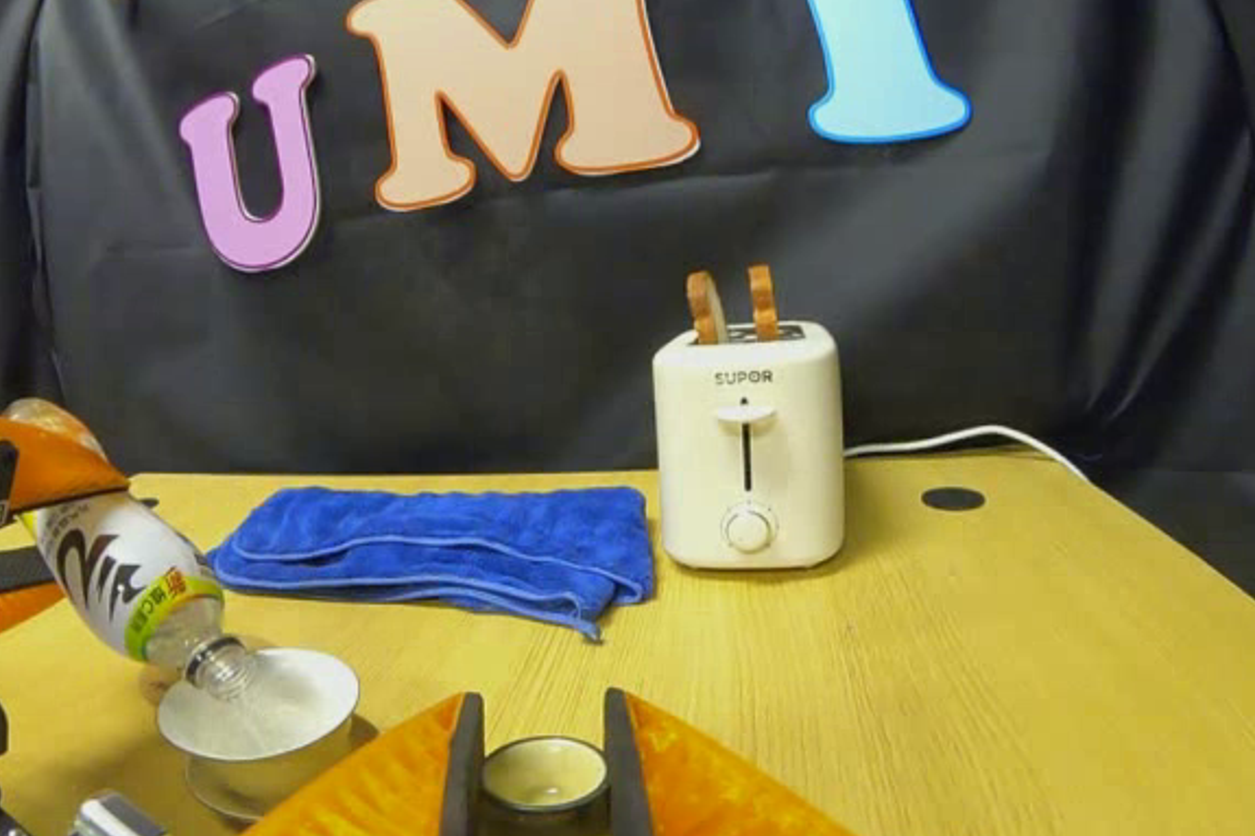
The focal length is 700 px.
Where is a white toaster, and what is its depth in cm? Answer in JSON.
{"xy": [743, 391], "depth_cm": 43.0}
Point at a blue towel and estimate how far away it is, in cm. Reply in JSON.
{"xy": [538, 555], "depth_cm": 47.5}
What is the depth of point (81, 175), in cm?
102.7
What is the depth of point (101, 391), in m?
1.111
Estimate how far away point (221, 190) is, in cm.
93.7
